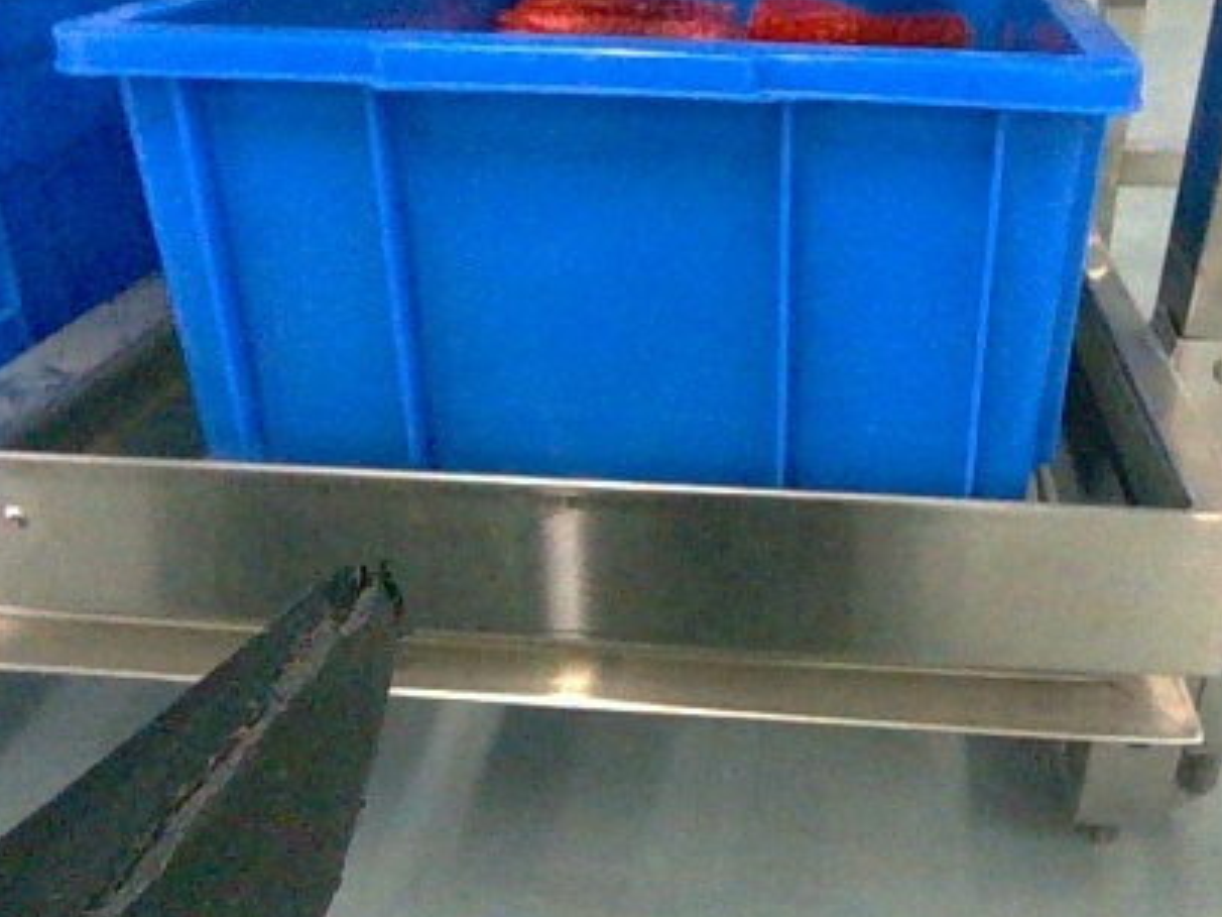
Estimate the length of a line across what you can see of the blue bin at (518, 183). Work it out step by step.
Real size ≈ 31.9 cm
Endpoints: (143, 165), (1088, 212)
Size in the image = √((1088 - 143)² + (212 - 165)²) = 946 px
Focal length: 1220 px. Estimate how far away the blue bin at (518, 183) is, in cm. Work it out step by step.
Depth = focal length · real size / size in the image = 1220 · 31.9 / 946 = 41.1 cm
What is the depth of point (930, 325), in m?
0.406
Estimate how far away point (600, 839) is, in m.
0.708
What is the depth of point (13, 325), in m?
0.512
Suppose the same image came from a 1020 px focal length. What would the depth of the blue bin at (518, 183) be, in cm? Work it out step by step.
Depth = focal length · real size / size in the image = 1020 · 31.9 / 946 = 34.4 cm
